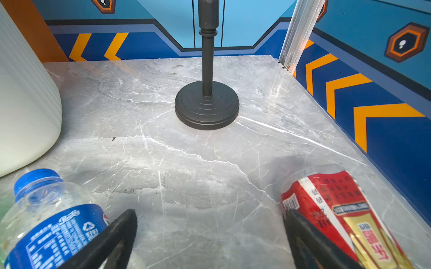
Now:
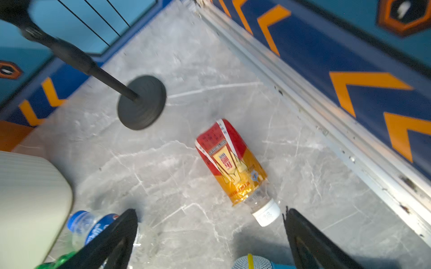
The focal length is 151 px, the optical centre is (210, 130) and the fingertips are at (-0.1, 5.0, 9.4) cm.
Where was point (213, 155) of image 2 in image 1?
[344, 217]
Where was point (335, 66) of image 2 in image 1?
out of view
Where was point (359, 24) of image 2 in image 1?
out of view
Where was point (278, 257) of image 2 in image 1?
out of view
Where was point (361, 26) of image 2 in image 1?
out of view
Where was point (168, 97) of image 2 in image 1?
[239, 115]
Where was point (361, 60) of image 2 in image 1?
out of view
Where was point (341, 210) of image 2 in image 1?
out of view
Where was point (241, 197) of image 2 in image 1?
out of view
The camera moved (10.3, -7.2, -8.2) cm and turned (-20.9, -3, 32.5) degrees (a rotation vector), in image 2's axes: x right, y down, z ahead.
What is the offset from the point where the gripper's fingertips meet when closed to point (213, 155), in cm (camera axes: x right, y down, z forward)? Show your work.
Match in image 1: (344, 217)
Lens distortion: small
Corrected for the turn = (344, 217) rotated by (20.9, 3, -32.5) degrees = (363, 75)
Shift in x = 363 - 213 = 150 px
Pixels from centre = 363 - 210 = 153 px
Depth = (focal length * move right - pixels from centre * move ahead) / shift = (151 * 10.3 - 153 * (-8.2)) / 150 = (1555.3 - (-1254.6)) / 150 = 2809.9 / 150 = 18.7 cm
Right of the camera ~ 0.4 cm
Down from the camera ~ 2.9 cm
From the fingertips = (right, down, depth) - fingertips = (0.4, 2.9, 18.7) - (-0.1, 5.0, 9.4) = (0.5, -2.1, 9.3) cm
Is that point where the fingertips would close? no
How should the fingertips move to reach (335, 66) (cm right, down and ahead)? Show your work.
Match in image 1: out of view, so can't triangulate
Depth ~ 21.2 cm
Right of the camera ~ 17.6 cm
Down from the camera ~ -8.4 cm
From the fingertips = (right, down, depth) - fingertips = (17.6, -8.4, 21.2) - (-0.1, 5.0, 9.4) = (17.7, -13.4, 11.8) cm
Is that point where the fingertips would close? no
